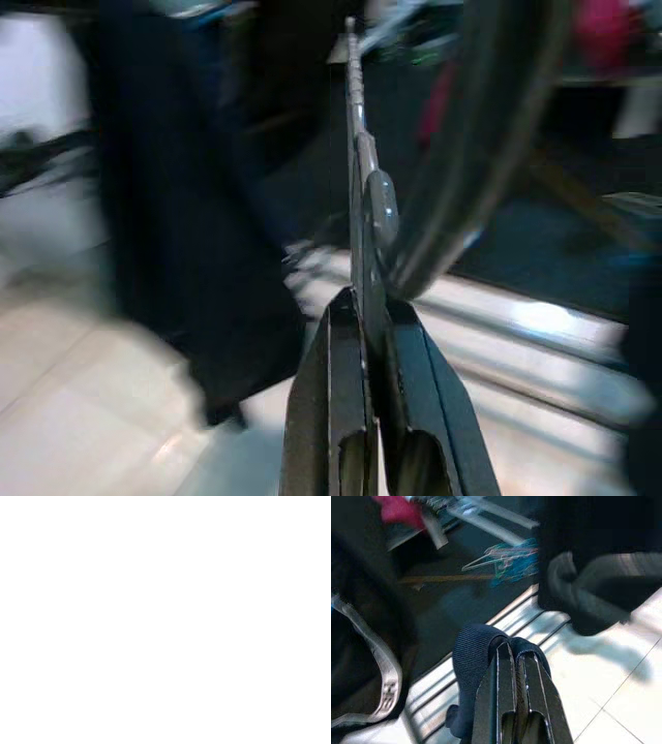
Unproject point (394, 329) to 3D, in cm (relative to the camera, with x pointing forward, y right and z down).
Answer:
(7.8, 1.2, 1.6)

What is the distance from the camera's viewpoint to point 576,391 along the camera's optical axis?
809 millimetres

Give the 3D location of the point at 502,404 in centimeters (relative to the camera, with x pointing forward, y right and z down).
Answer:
(81.0, 33.3, 31.1)

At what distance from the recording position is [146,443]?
88.1cm

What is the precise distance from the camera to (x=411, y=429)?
0.211 ft

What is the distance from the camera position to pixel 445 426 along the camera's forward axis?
0.215 feet

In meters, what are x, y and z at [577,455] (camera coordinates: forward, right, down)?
(0.745, 0.441, 0.376)

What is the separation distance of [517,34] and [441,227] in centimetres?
2.9

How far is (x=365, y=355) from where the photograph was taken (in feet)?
0.246

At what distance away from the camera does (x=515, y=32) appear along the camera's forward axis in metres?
0.055

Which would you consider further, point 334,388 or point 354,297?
point 354,297

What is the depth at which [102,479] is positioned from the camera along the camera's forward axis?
844 mm

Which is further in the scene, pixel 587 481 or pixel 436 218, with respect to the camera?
pixel 587 481

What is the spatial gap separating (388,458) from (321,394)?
0.015 meters

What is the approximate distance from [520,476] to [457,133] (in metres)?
0.859

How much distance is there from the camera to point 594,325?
34.80 inches

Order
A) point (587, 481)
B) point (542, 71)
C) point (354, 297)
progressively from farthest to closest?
point (587, 481) > point (354, 297) > point (542, 71)

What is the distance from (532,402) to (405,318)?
865mm

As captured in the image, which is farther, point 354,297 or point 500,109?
point 354,297

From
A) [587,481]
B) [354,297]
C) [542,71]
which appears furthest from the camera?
[587,481]

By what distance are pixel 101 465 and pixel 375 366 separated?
1017 mm

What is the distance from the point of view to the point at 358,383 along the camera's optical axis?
2.76 inches
